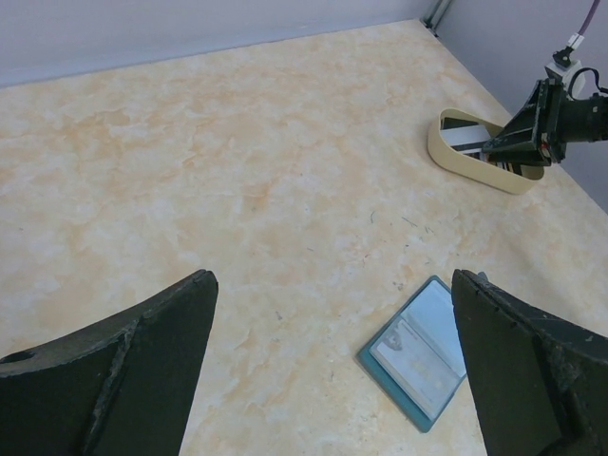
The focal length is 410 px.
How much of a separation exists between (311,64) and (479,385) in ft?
2.070

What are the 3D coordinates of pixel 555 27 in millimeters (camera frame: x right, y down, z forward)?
(453, -363, 702)

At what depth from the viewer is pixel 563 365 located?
0.074 meters

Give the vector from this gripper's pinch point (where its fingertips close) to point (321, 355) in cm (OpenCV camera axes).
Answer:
(0.8, 11.3, 27.7)

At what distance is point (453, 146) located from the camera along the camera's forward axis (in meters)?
0.609

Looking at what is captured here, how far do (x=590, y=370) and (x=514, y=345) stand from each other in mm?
29

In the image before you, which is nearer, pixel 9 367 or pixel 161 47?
pixel 9 367

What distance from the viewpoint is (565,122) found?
1.656 ft

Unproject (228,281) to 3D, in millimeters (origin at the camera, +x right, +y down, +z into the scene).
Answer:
(-79, 57, 442)

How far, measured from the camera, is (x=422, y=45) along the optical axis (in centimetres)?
79.0

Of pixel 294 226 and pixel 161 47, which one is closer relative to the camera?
pixel 294 226

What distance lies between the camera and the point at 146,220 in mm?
453

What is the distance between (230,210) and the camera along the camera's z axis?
1.595 ft

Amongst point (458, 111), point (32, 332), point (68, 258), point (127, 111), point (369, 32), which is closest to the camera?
point (32, 332)

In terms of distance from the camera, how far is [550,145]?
52.5 centimetres

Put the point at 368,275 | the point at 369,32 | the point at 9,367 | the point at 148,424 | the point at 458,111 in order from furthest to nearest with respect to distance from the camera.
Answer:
the point at 369,32 > the point at 458,111 > the point at 368,275 > the point at 148,424 > the point at 9,367

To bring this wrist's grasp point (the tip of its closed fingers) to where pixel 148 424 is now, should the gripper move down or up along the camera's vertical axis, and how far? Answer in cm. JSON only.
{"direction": "down", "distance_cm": 2.7}

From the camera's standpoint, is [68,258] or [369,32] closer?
[68,258]

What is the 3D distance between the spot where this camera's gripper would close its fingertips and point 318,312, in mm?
310

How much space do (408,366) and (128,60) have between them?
1.728 ft

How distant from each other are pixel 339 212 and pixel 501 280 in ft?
0.789

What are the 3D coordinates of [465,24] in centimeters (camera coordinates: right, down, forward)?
(34.0, -43.0, 83.9)

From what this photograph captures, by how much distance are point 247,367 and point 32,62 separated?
0.440m

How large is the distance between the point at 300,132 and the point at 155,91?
197 mm

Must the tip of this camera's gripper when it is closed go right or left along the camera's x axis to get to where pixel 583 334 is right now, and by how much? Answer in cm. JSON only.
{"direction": "right", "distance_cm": 5.1}

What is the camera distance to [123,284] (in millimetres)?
413

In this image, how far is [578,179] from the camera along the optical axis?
745 mm
